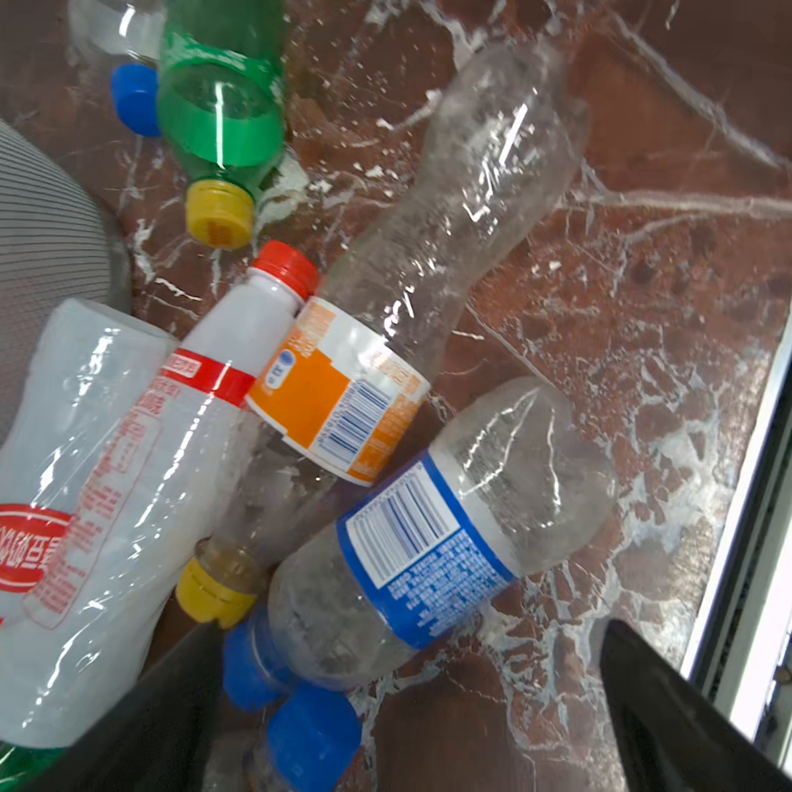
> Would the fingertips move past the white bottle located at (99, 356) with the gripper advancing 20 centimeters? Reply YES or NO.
YES
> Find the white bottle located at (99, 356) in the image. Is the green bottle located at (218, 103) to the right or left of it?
right
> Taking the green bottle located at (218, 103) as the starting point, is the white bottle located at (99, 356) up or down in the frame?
down
